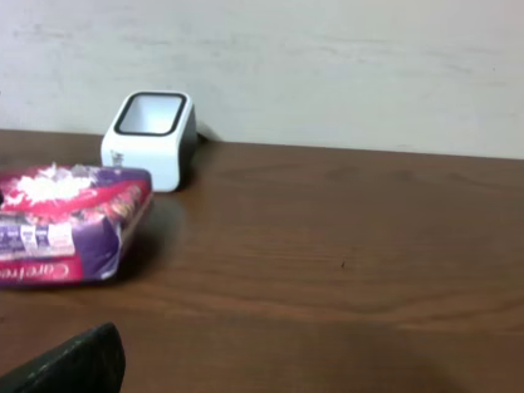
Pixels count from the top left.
- Suppose a depth sensor's output is colored so far things are bright and near things are dark. Which of the packet near (x=43, y=229) or the scanner near (x=150, y=137) shows up darker?
- the packet
- If the packet near (x=43, y=229) and the scanner near (x=150, y=137) were slid sideways until both sat on one line of sight from the camera, which would block the view of the other, the packet near (x=43, y=229) or the scanner near (x=150, y=137)?
- the packet
